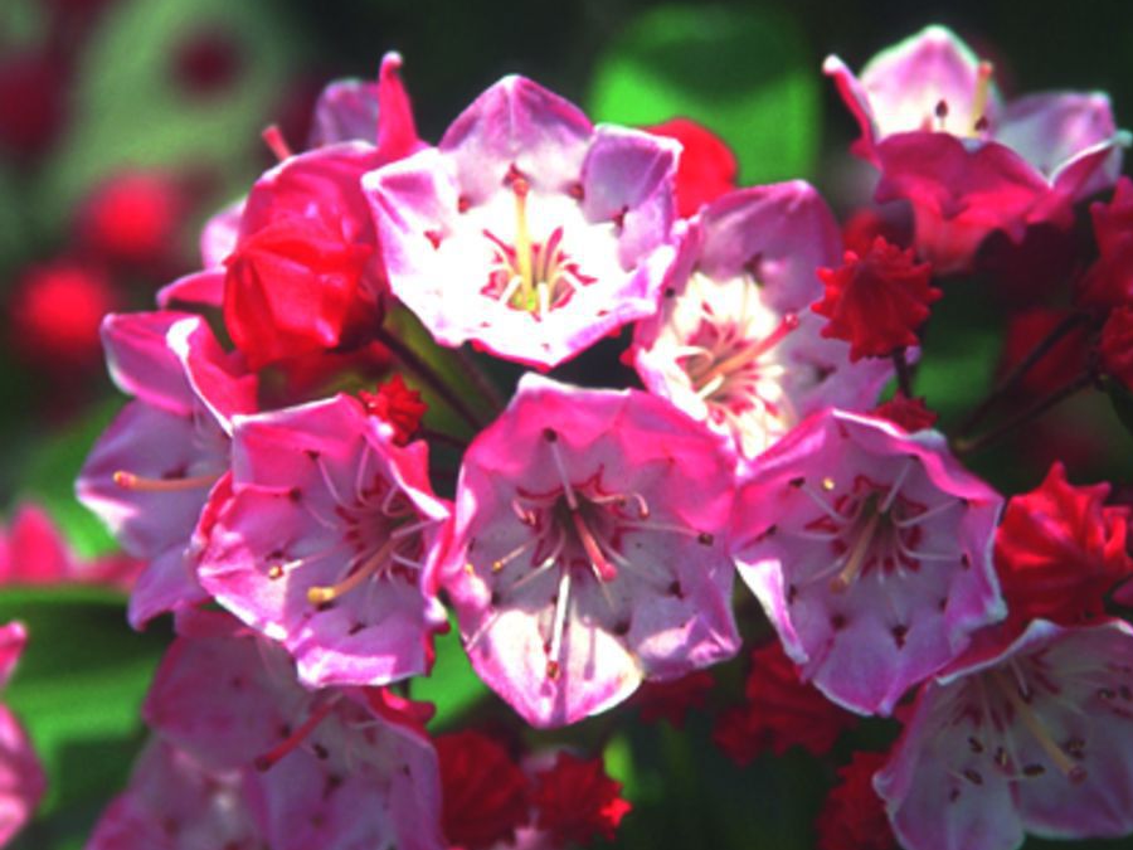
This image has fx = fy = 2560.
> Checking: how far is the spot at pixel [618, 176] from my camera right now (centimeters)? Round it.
I'd say 18 cm.
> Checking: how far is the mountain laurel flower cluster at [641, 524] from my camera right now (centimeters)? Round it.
I'd say 17 cm.
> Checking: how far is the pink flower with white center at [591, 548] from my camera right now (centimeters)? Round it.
I'd say 17 cm.
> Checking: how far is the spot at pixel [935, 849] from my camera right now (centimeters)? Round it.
I'd say 18 cm.
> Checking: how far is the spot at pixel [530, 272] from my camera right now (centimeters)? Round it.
I'd say 18 cm.
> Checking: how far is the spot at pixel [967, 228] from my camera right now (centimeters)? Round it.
I'd say 19 cm.
